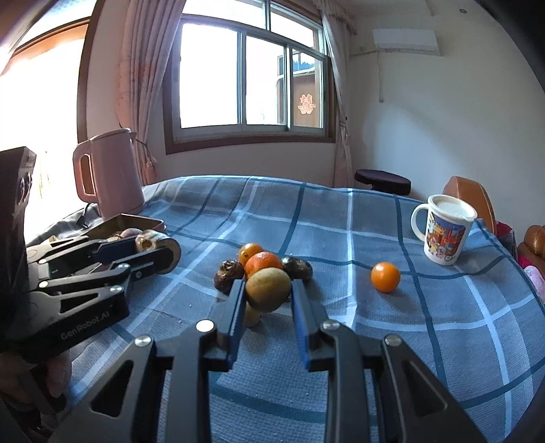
If depth is the z coordinate along the optical axis, pointing away from the lens, is the depth of the small yellow-brown round fruit seen at (269, 286) lower than that of the white cartoon mug seen at (438, 249)?

Yes

If the white cartoon mug seen at (438, 249) slides left in the image, does the sideways gap between it and the pink kettle seen at (105, 162) get smaller?

Yes

If I flick the pink kettle seen at (105, 162) sideways toward whichever left-or-right border of the image is closest, does it go right or left?

Left

Pushing the white cartoon mug seen at (438, 249) in a straight line until it touches the small yellow-brown round fruit seen at (269, 286): which way does the white cartoon mug seen at (438, 249) travel in the camera's view, left or right?

Left

If y coordinates were measured upward from the bottom edge of the photo, which of the white cartoon mug seen at (438, 249) or the pink kettle seen at (105, 162) would have the smaller y?

The white cartoon mug

Leaving out the nearer of the white cartoon mug seen at (438, 249) and the pink kettle seen at (105, 162) to the camera, is the white cartoon mug seen at (438, 249) the one left?

No

